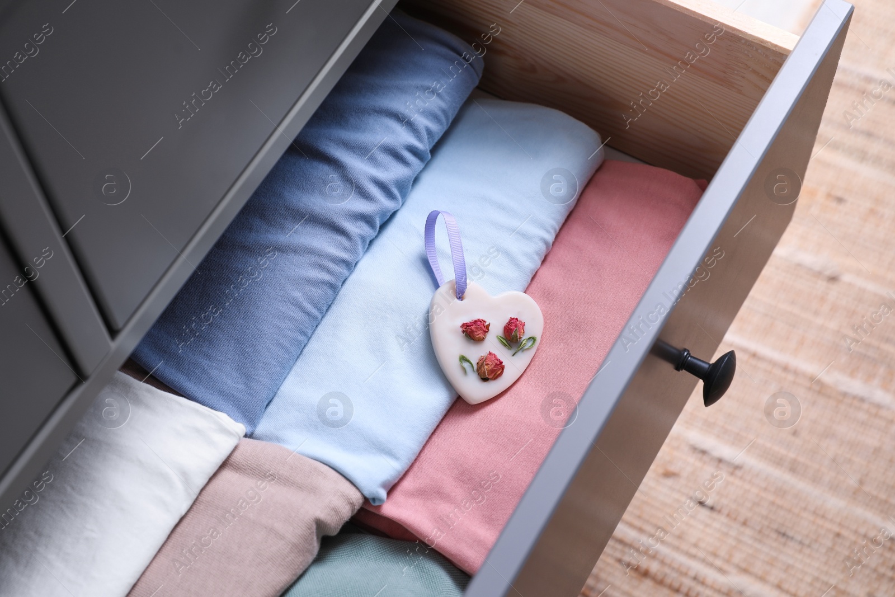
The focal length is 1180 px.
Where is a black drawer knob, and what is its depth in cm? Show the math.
Location: (702, 368)
Endpoints: (654, 346), (729, 383)
Apparent size = √((729 - 654)² + (383 - 346)²) = 84 px
True size ≈ 4.6 cm
Distance from the camera = focal length × true size / apparent size = 1180 × 4.6 / 84 = 64.6 cm
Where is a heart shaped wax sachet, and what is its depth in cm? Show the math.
Location: (474, 325)
Endpoints: (432, 212), (504, 389)
Apparent size = √((504 - 432)² + (389 - 212)²) = 191 px
True size ≈ 12.1 cm
Distance from the camera = focal length × true size / apparent size = 1180 × 12.1 / 191 = 74.8 cm
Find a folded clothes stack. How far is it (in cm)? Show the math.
Location: (309, 223)
Endpoints: (183, 395), (445, 33)
Apparent size = √((445 - 183)² + (395 - 33)²) = 447 px
True size ≈ 28.6 cm
Distance from the camera = focal length × true size / apparent size = 1180 × 28.6 / 447 = 75.5 cm
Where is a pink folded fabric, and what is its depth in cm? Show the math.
Location: (552, 380)
Endpoints: (427, 544), (667, 172)
Apparent size = √((667 - 427)² + (544 - 172)²) = 443 px
True size ≈ 28.3 cm
Distance from the camera = focal length × true size / apparent size = 1180 × 28.3 / 443 = 75.4 cm
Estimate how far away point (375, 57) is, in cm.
81.7
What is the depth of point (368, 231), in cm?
77.0
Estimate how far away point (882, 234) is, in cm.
97.1
